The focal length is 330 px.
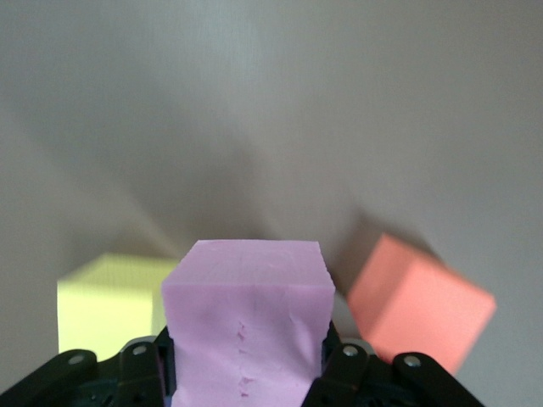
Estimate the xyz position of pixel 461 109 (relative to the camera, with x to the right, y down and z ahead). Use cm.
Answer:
(13.7, -7.1, 23.9)

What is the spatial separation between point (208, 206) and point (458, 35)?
0.219m

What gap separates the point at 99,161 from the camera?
0.247 metres

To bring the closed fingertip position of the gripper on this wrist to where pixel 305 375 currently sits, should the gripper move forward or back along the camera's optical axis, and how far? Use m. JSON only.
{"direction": "back", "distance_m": 0.035}

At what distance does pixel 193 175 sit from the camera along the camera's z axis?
24.8 cm

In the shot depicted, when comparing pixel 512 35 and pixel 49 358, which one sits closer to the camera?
pixel 512 35

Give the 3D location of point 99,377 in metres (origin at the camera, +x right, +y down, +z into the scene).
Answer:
(-0.057, 0.055, 0.106)

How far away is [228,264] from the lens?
5.65 inches

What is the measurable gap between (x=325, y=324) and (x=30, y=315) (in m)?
0.267

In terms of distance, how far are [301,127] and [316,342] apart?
160 mm

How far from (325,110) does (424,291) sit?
0.139 metres

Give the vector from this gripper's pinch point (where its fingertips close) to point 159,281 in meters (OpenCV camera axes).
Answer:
(-0.072, -0.009, 0.069)

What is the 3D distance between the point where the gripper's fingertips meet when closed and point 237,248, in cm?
4.2

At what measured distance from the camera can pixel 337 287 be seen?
263 millimetres

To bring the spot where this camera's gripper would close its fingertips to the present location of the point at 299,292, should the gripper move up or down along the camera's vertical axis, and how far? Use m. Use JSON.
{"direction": "up", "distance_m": 0.031}

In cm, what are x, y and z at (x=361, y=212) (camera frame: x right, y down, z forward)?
(6.6, 0.4, 25.2)

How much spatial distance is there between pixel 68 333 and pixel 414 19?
31.1 centimetres

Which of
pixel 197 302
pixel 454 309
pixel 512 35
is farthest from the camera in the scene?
pixel 512 35

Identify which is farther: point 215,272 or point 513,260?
point 513,260

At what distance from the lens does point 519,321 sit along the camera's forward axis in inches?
10.49

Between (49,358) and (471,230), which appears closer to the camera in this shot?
(471,230)

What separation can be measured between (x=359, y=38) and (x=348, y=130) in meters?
0.064

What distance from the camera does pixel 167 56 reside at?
0.769 ft

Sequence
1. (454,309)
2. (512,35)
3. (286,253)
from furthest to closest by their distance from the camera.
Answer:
(512,35)
(454,309)
(286,253)

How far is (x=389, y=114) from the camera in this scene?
0.787ft

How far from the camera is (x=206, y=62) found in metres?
0.235

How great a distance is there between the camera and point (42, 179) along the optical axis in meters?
0.250
